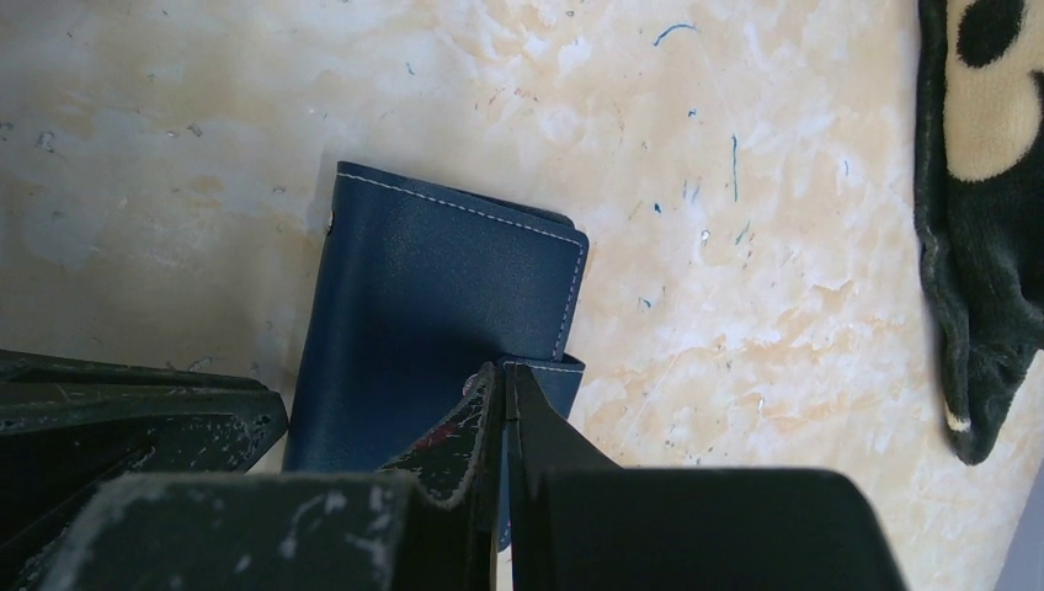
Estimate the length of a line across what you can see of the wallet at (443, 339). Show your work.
Physical span ≈ 8.8 cm
Edge pixels: (311, 314), (582, 366)
Apparent span = √((582 − 311)² + (366 − 314)²) = 276 px
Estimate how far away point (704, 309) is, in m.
0.208
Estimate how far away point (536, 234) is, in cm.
15.6
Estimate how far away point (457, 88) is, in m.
0.151
